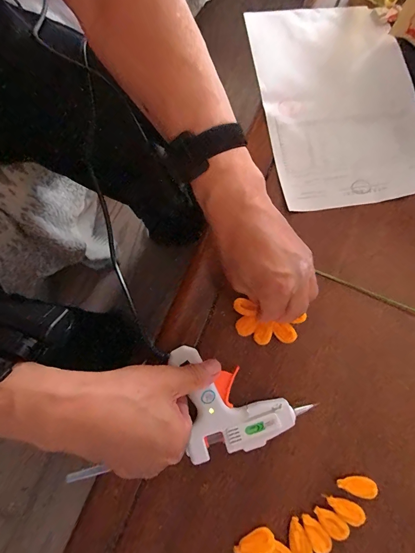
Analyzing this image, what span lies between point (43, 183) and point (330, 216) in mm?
426

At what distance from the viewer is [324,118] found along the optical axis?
0.42 metres

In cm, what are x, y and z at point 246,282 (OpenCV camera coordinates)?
(3.5, 0.5, 28.9)

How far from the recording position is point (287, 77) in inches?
17.03

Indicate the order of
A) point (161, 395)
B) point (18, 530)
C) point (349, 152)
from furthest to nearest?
point (18, 530) → point (349, 152) → point (161, 395)

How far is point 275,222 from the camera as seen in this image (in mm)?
283

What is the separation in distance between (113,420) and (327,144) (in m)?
0.39

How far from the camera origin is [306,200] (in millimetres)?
393

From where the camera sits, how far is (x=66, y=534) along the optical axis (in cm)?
67.2

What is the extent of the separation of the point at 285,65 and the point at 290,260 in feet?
1.06

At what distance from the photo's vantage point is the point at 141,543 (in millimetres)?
318

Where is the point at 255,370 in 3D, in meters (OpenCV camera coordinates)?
(0.053, 0.103, 0.351)

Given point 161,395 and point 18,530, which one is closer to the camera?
point 161,395

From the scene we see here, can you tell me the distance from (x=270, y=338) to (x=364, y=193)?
0.725ft

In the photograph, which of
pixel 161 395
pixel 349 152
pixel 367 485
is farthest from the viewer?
pixel 349 152

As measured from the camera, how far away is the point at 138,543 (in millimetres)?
316

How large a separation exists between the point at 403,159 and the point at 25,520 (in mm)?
953

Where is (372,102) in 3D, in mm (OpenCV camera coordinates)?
(222, -235, 431)

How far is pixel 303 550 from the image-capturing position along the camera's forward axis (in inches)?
12.45

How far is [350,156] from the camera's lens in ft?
1.34

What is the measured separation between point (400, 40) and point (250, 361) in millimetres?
501

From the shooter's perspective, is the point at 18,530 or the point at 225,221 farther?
the point at 18,530

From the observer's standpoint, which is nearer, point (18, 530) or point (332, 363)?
point (332, 363)
